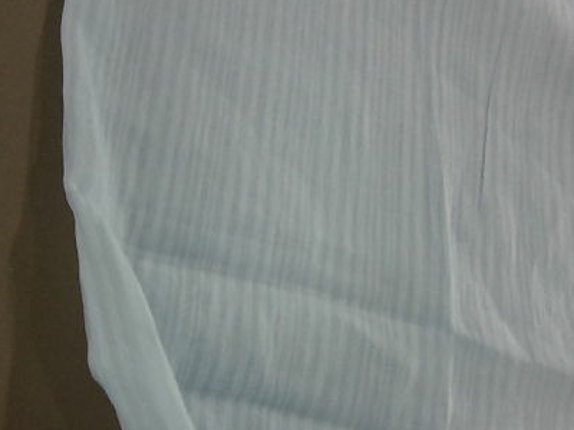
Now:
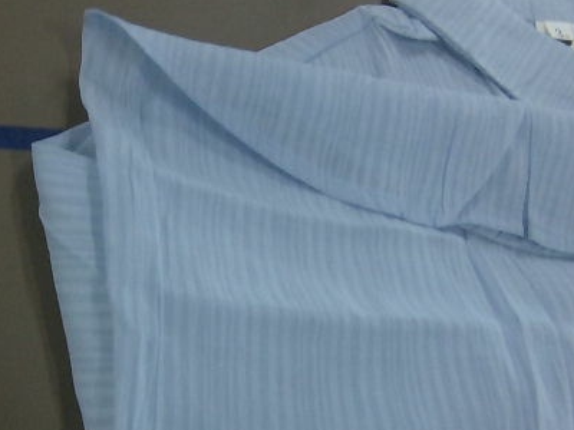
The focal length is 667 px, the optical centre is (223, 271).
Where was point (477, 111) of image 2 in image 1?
out of view
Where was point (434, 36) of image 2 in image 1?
out of view
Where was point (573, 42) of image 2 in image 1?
out of view
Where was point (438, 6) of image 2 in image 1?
out of view
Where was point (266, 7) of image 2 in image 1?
out of view
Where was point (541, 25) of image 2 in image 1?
out of view
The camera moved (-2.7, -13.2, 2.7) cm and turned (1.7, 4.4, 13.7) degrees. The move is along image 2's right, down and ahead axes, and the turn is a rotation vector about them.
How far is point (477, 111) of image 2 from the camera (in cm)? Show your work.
Same point in image 1: out of view, so can't triangulate
Depth by eye ≈ 29.8 cm
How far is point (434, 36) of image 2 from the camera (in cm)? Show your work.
Same point in image 1: out of view, so can't triangulate
Depth by eye ≈ 31.5 cm
